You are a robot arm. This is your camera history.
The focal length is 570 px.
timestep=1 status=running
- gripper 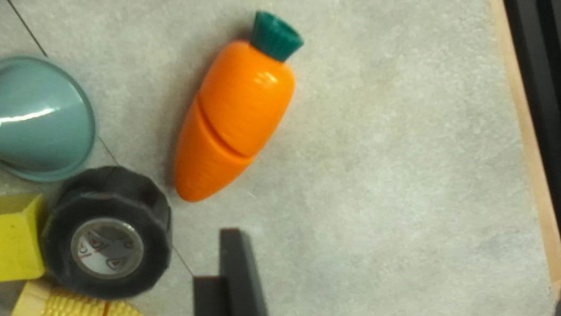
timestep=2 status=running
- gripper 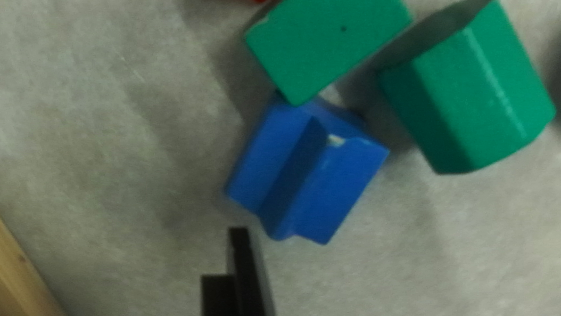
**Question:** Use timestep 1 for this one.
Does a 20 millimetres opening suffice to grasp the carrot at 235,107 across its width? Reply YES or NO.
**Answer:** NO

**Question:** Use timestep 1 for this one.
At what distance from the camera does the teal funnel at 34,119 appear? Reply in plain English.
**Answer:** The camera is 221 millimetres from the teal funnel at 34,119.

